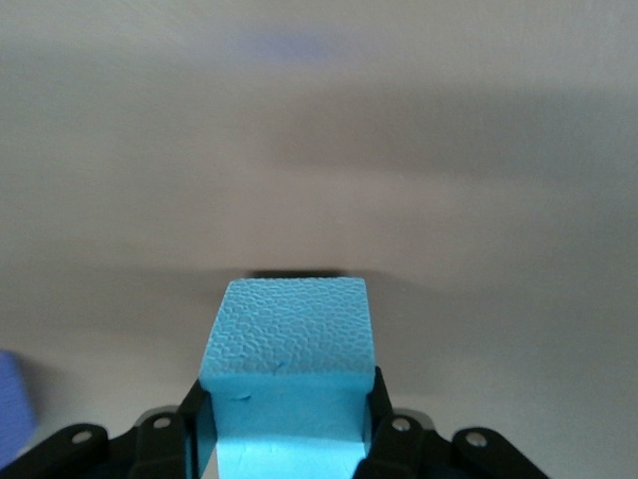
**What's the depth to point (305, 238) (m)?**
Approximately 0.187 metres.

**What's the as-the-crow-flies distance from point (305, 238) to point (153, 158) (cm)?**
Approximately 7.3 centimetres.

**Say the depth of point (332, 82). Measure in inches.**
Approximately 6.2 inches.

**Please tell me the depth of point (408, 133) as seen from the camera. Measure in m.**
Approximately 0.166 metres.

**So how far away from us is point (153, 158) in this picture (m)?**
Approximately 0.172 metres.

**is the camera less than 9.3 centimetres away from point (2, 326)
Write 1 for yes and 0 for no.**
0

